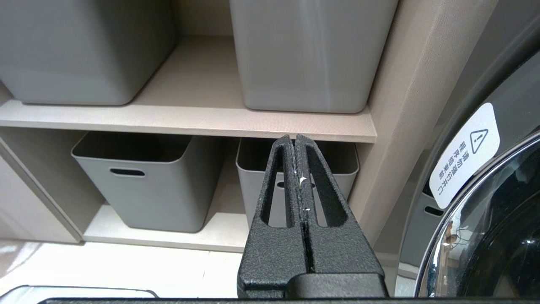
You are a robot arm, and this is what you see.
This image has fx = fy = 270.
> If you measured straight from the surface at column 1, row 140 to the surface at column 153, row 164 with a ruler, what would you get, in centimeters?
29.2
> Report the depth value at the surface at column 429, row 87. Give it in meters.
0.354
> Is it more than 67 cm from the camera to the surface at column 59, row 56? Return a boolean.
False
